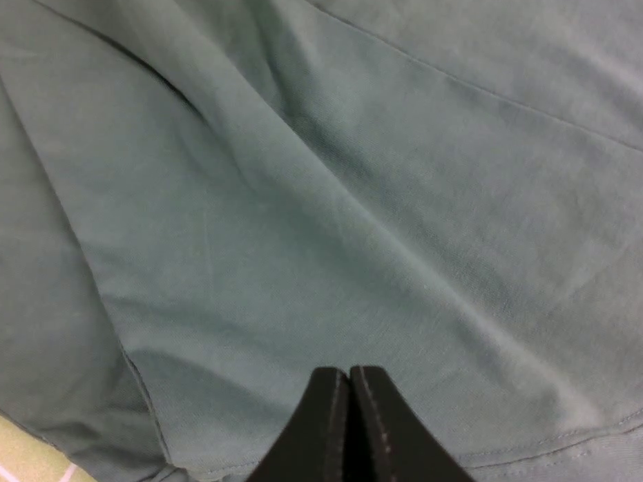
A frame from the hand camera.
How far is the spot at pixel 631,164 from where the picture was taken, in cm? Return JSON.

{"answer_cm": 24.1}

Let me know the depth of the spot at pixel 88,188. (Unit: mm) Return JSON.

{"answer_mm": 275}

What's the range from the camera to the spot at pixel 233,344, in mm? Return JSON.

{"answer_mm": 240}

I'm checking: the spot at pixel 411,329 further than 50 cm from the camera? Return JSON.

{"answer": false}

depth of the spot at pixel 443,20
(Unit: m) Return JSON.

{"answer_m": 0.263}

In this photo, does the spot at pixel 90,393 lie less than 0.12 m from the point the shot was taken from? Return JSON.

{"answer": false}

